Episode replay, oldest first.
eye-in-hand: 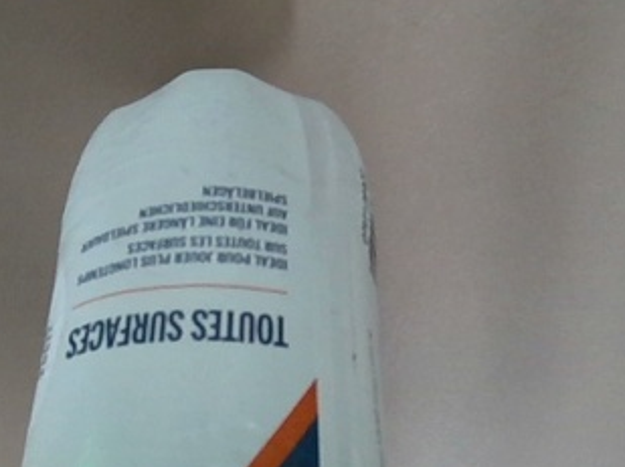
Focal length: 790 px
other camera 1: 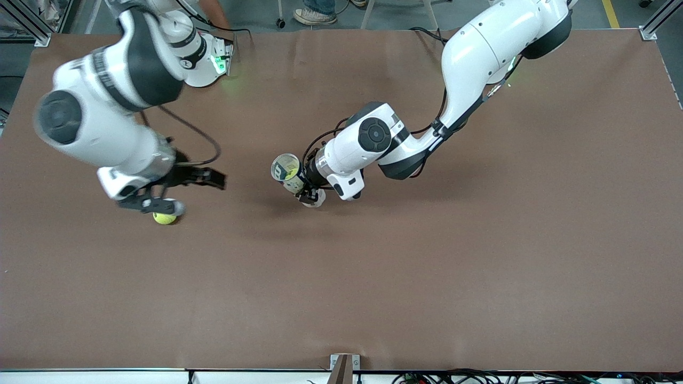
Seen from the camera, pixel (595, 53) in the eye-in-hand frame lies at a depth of 26.9 cm.
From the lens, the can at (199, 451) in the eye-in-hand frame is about 11.9 cm away.
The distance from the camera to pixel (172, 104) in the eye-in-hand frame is 16.7 cm.
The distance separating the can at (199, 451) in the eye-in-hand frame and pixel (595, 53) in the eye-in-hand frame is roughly 20.8 cm.
